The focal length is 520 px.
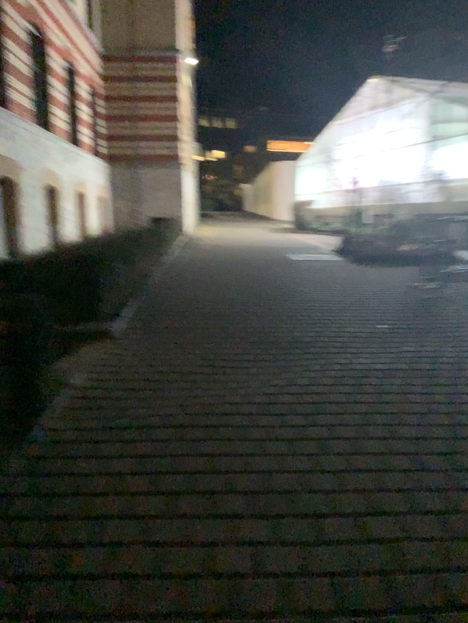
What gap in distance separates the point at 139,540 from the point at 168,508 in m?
0.26

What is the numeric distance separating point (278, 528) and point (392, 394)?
1.98m

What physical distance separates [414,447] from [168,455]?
58.3 inches

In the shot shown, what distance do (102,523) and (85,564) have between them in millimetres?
272

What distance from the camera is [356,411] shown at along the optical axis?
369cm

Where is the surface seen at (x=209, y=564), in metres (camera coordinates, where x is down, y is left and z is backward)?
(1.06, 0.10, -2.12)

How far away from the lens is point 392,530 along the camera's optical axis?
2.36 metres

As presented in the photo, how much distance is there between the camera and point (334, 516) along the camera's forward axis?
2.46 meters

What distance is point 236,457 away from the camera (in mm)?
3016

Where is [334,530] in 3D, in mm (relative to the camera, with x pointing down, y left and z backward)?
(1025, -457, -2352)

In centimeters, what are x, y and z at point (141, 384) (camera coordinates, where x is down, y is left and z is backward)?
(65, 75, -424)

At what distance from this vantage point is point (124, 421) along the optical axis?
352cm

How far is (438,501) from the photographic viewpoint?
2600mm

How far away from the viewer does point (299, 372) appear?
4551 mm

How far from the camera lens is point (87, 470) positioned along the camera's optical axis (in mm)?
2850

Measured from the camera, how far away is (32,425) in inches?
133
